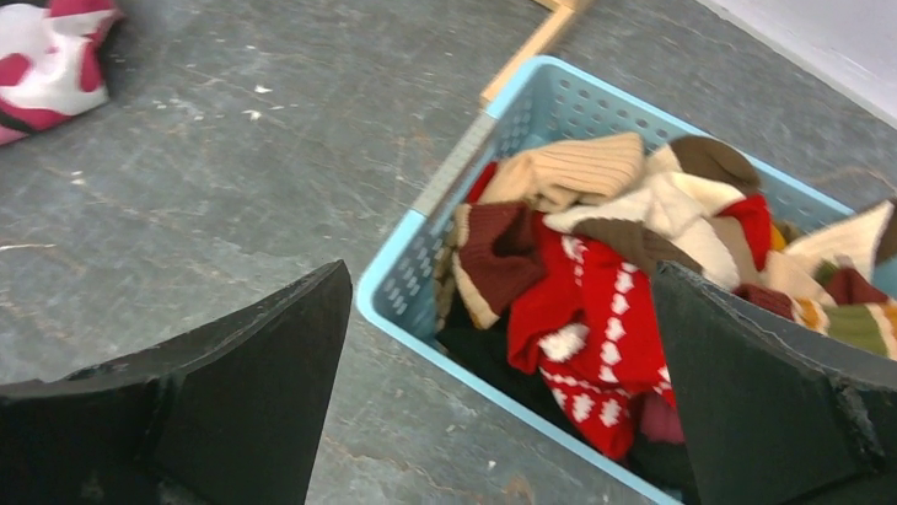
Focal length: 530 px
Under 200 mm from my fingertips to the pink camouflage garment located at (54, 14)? no
